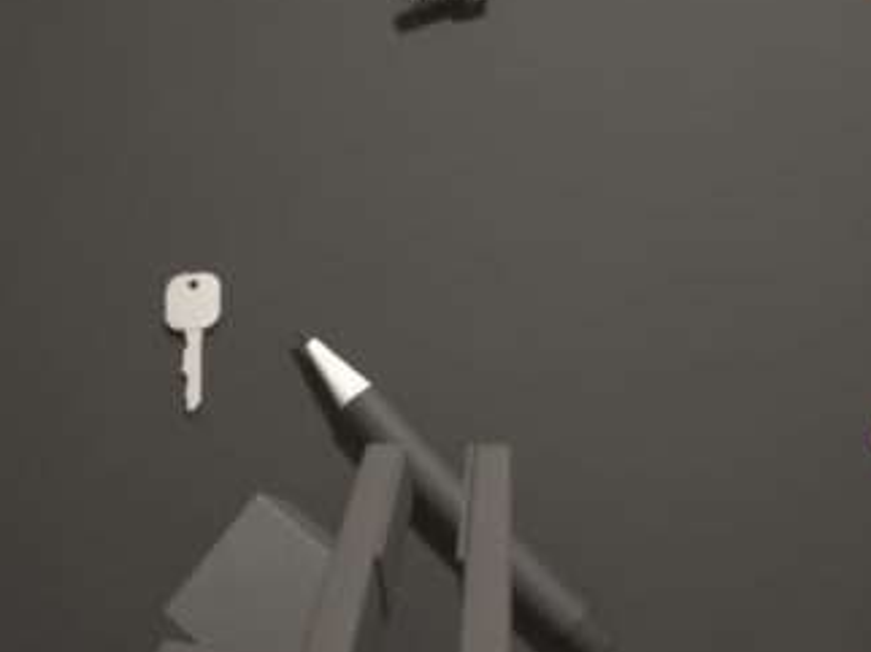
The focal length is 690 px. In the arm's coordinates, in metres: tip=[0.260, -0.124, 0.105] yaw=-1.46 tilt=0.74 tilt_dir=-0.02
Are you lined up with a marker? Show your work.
Marker: pixel (447, 507)
Going straight down, the gripper lands at: (435, 511)
Gap right in the image: about 0.004 m
Gap up in the image: about 0.002 m
Image right, in the arm's axes = (cos(yaw), sin(yaw)) = (cos(-1.46), sin(-1.46)) = (0.111, -0.994)
Image up, in the arm's axes = (-sin(yaw), cos(yaw)) = (0.994, 0.111)
Move = gap right * image right + gap up * image up = 0.004 * (0.111, -0.994) + 0.002 * (0.994, 0.111) = (0.002, -0.004) m
Goal = tip + move = (0.260, -0.124) + (0.002, -0.004) = (0.262, -0.128) m
Distance to move = sqrt(0.002^2 + (-0.004)^2) = 0.004 m
Lined up (within 0.02 m)? 0.004 < 0.02, so yes
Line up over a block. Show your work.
Block: pixel (255, 583)
Going straight down, the gripper lands at: (435, 511)
Gap right in the image: about -0.048 m
Gap up in the image: about -0.023 m
Image right, in the arm's axes = (cos(yaw), sin(yaw)) = (cos(-1.46), sin(-1.46)) = (0.111, -0.994)
Image up, in the arm's axes = (-sin(yaw), cos(yaw)) = (0.994, 0.111)
Move = gap right * image right + gap up * image up = -0.048 * (0.111, -0.994) + (-0.023) * (0.994, 0.111) = (-0.028, 0.045) m
Goal = tip + move = (0.260, -0.124) + (-0.028, 0.045) = (0.232, -0.079) m
Distance to move = sqrt((-0.028)^2 + 0.045^2) = 0.053 m
Lined up already (within 0.02 m)? 0.053 >= 0.02, so no
